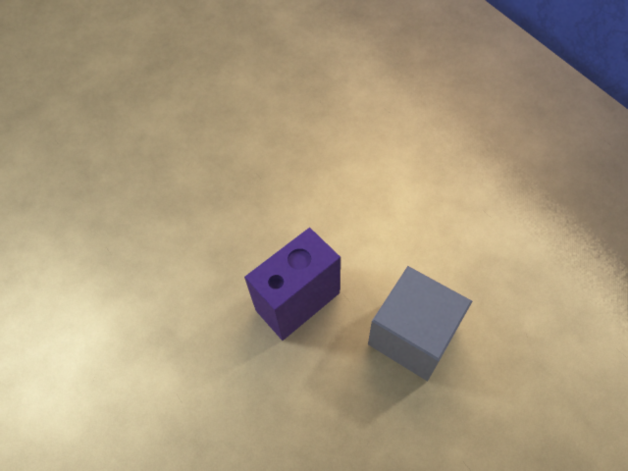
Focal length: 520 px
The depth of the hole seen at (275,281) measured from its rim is 7mm.
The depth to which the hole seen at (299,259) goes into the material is 3mm.
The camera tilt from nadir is 31 deg.
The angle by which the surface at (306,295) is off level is 90 deg.
